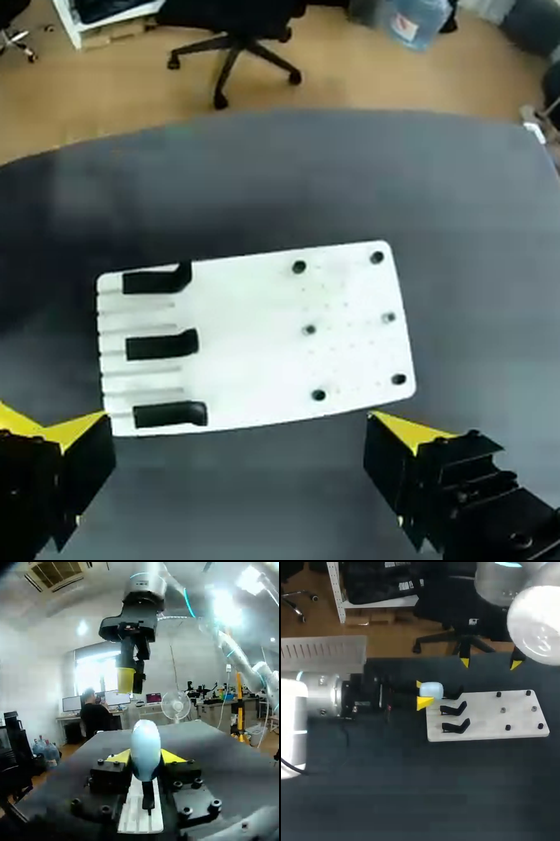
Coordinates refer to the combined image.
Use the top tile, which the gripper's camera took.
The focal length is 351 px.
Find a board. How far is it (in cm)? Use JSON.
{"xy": [288, 327], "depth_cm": 31.9}
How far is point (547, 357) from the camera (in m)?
0.317
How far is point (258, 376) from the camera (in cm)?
31.0
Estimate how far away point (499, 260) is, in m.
0.343
